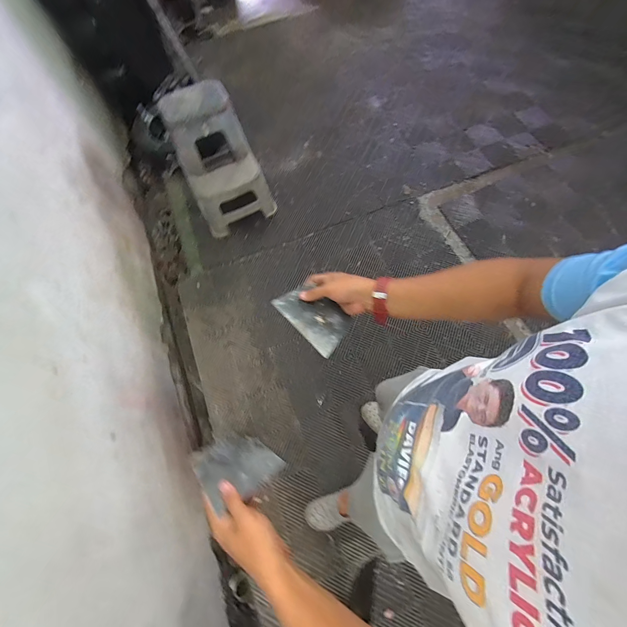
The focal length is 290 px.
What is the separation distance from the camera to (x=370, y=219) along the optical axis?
1.873 m

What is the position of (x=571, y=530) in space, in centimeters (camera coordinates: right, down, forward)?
(16.3, 13.7, 18.6)

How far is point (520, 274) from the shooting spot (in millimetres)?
419

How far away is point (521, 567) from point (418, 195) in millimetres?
2055

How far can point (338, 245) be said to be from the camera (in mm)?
1802

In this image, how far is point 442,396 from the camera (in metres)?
0.387

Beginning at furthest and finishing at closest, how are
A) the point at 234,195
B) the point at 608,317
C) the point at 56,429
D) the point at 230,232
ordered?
the point at 230,232 → the point at 234,195 → the point at 56,429 → the point at 608,317

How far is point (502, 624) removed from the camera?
205 mm

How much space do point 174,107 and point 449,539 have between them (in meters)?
1.792

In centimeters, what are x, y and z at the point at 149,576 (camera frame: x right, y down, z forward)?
(-48.8, 78.3, 87.7)

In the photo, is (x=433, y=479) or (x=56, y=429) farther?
(x=56, y=429)

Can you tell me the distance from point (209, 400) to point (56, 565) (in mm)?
851

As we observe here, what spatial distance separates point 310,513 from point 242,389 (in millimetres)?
639

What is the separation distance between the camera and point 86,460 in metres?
0.822

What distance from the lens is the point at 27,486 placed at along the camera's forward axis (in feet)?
2.166

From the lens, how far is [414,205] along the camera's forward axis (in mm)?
1895

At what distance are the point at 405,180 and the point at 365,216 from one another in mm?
400

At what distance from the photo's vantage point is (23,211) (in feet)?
3.225

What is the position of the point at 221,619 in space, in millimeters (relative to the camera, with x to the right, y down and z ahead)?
(-357, 1187, 1143)

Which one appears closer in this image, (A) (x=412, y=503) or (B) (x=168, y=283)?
(A) (x=412, y=503)

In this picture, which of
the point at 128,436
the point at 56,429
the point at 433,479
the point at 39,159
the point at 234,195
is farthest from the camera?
the point at 234,195

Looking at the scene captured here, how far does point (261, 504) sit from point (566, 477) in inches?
55.48

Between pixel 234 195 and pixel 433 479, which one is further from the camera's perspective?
pixel 234 195
